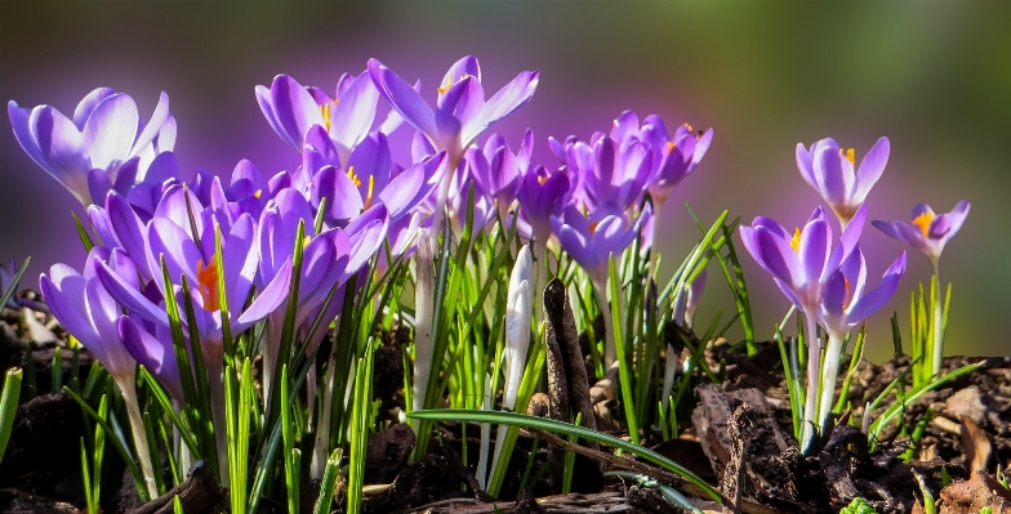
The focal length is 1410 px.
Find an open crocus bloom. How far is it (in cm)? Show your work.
Location: (93, 139)
Edge pixels: (18, 142), (174, 137)
Apparent size = sqrt((174 - 18)**2 + (142 - 137)**2) = 156 px
Physical size ~ 4.4 cm
Distance = focal length * physical size / apparent size = 1410 * 4.4 / 156 = 39.8 cm
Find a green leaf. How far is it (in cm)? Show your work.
Location: (568, 432)
Edge pixels: (408, 414), (722, 499)
Apparent size = sqrt((722 - 408)**2 + (499 - 414)**2) = 325 px
Physical size ~ 7.8 cm
Distance = focal length * physical size / apparent size = 1410 * 7.8 / 325 = 33.8 cm
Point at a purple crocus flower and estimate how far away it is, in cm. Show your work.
Location: (802, 278)
Edge pixels: (807, 448), (815, 209)
Apparent size = sqrt((815 - 807)**2 + (448 - 209)**2) = 239 px
Physical size ~ 6.7 cm
Distance = focal length * physical size / apparent size = 1410 * 6.7 / 239 = 39.5 cm
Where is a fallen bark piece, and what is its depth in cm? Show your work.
Location: (752, 437)
Edge pixels: (700, 385), (795, 500)
Apparent size = sqrt((795 - 700)**2 + (500 - 385)**2) = 149 px
Physical size ~ 4.2 cm
Distance = focal length * physical size / apparent size = 1410 * 4.2 / 149 = 39.7 cm
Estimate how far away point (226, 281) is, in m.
0.336
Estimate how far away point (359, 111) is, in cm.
40.9
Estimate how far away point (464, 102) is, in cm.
39.7
